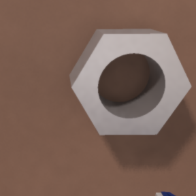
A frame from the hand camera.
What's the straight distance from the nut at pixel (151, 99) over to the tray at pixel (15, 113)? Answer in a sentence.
The actual distance between the nut at pixel (151, 99) and the tray at pixel (15, 113) is close to 59 mm.
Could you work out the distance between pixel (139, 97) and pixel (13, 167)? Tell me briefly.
Straight-line distance, pixel (139, 97) to pixel (13, 167): 67 mm.
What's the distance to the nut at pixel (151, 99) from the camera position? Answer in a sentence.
Along the camera's viewing axis, the nut at pixel (151, 99) is 128 mm out.
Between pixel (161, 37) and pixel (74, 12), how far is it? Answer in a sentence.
Between pixel (74, 12) and pixel (161, 37), the distance is 37 mm.
